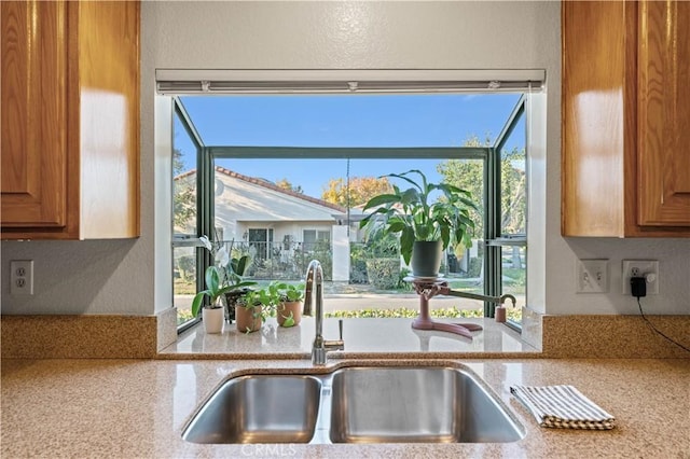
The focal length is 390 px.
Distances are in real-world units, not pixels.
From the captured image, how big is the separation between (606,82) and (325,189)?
1.12 meters

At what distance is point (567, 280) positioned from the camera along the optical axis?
1.30 meters

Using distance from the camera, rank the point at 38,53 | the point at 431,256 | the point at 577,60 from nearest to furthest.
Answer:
the point at 38,53 < the point at 577,60 < the point at 431,256

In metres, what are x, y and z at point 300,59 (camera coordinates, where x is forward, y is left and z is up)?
(1.32, 0.15, 0.58)

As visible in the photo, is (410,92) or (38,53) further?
(410,92)

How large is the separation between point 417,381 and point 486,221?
89cm

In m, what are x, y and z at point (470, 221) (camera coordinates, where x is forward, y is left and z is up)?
(1.55, -0.51, 0.03)

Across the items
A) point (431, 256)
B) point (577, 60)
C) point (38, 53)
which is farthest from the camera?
point (431, 256)

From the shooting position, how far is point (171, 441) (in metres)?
0.80

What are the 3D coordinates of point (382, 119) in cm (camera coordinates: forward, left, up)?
(179, -17, 51)

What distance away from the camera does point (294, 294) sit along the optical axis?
1.59m

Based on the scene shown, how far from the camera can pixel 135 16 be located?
127 centimetres

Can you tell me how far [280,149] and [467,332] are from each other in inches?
44.4

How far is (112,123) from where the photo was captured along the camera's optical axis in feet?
3.76

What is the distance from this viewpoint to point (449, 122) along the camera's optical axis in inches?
70.4

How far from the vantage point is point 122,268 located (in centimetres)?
130

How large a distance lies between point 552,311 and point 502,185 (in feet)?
2.16

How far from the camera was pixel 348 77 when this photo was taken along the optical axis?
1.32 m

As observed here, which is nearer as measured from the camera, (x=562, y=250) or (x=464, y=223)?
(x=562, y=250)

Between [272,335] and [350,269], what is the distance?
1.72 feet

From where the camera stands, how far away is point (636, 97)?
0.99m

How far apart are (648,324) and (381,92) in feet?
3.89

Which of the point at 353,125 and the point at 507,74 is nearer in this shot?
the point at 507,74
